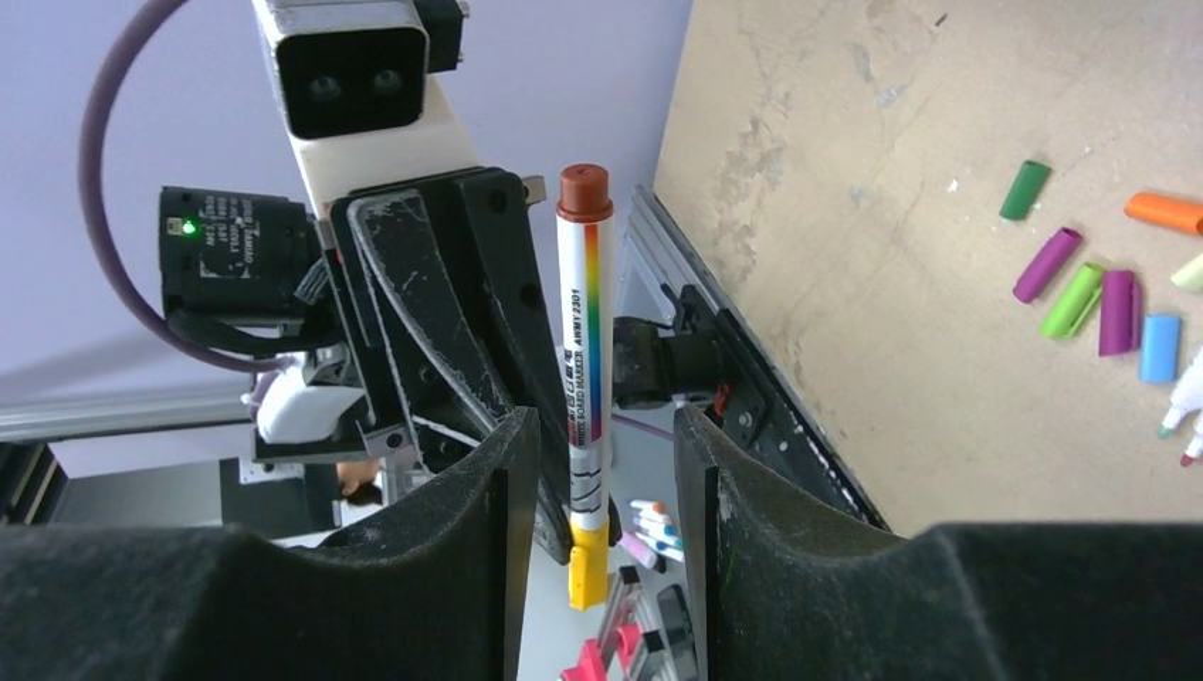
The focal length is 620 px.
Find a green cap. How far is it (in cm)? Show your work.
Pixel: (1076, 304)
Opposite edges: (1052, 337), (1101, 267)
Size in the image = sqrt((1101 - 1052)**2 + (337 - 267)**2) = 85 px
True size ~ 4.0 cm
Depth = focal length * true size / size in the image = 620 * 4.0 / 85 = 29.2 cm
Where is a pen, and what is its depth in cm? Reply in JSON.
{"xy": [586, 206], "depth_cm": 10.4}
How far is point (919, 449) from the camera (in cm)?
42.1
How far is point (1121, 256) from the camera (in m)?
0.29
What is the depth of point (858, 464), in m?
0.48
